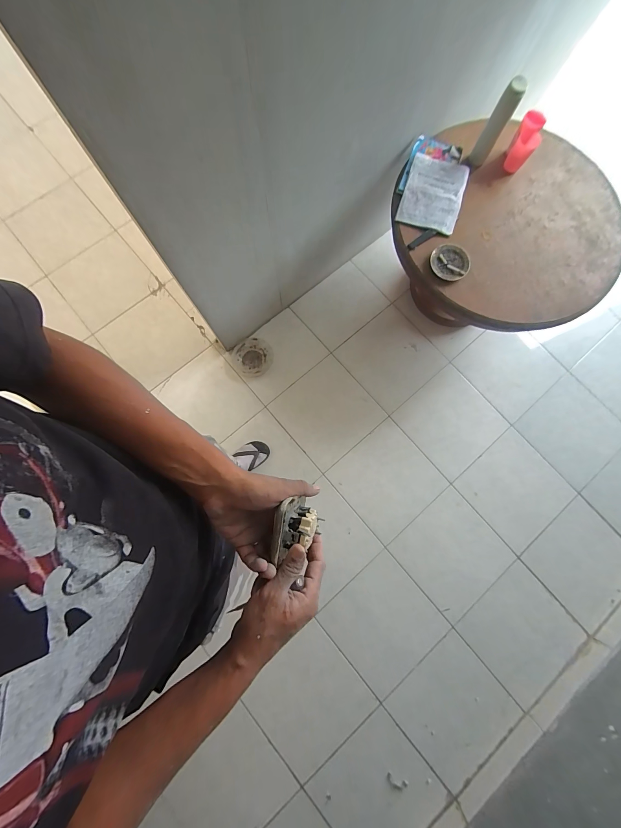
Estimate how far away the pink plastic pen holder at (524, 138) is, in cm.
102.1
